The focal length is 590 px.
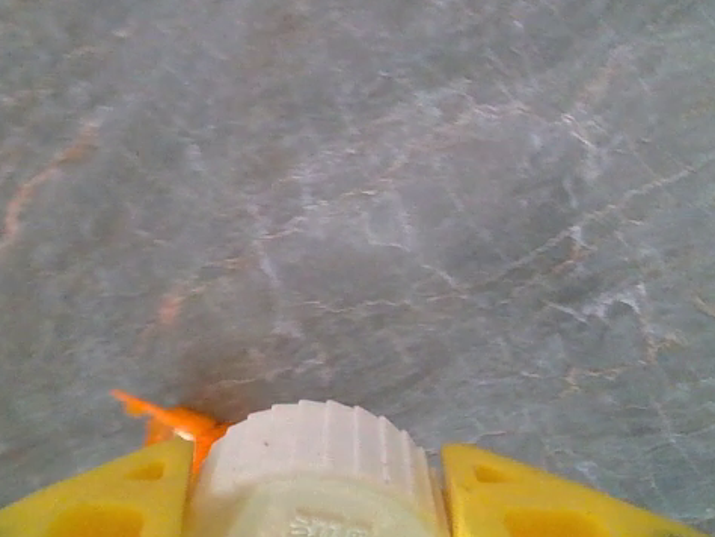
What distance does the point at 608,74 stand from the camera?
0.23 m

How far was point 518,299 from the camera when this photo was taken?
0.25m

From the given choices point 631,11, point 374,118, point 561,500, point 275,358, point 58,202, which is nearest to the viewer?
point 561,500

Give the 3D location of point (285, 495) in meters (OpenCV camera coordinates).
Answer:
(-0.010, 0.030, 0.079)

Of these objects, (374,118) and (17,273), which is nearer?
(374,118)

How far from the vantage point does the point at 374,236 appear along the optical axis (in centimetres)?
26.2

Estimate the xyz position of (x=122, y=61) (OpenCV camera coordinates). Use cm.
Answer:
(-11.9, -10.5, 28.8)

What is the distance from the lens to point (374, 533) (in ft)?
0.26

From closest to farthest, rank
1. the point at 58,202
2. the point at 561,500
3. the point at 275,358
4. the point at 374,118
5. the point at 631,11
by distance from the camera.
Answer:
the point at 561,500, the point at 631,11, the point at 374,118, the point at 275,358, the point at 58,202

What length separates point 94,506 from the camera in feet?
0.23

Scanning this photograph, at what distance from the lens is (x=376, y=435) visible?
0.287 feet

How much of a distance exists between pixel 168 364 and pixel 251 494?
24.0cm

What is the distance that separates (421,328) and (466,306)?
0.072 ft

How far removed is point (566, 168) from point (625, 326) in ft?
0.22

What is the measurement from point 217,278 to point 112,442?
0.12 m

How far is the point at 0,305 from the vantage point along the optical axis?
0.33 m

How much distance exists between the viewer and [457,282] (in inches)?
9.98

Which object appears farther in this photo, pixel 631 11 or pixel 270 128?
pixel 270 128

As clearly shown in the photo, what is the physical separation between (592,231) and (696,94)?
0.200 ft

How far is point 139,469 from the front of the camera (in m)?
0.08

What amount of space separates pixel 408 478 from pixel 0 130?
1.086 feet

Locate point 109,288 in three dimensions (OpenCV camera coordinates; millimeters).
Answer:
(-133, 11, 308)

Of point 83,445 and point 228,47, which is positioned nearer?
point 228,47
